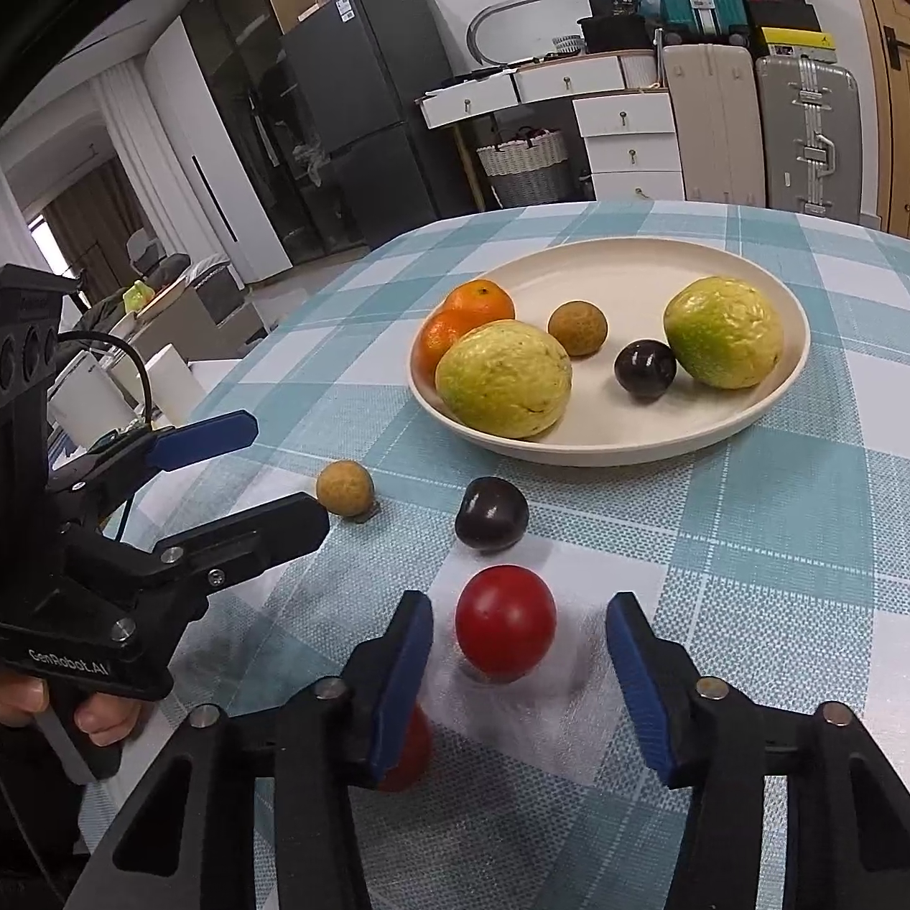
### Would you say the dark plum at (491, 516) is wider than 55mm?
No.

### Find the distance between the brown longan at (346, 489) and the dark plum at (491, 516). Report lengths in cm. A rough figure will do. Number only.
7

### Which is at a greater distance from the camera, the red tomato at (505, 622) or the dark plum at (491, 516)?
dark plum

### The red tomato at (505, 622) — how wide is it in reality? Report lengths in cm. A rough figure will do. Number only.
3

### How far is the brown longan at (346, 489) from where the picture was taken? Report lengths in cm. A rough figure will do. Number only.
18

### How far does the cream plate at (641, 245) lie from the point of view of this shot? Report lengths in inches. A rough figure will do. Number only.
10

